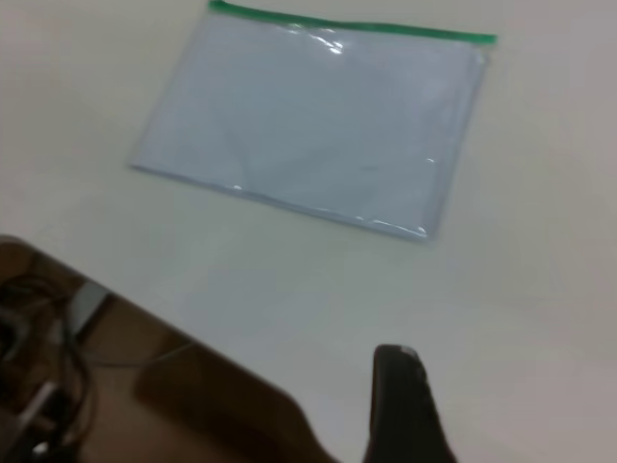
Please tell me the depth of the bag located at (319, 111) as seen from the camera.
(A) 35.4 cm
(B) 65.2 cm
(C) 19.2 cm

B

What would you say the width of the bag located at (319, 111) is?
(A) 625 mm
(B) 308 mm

B

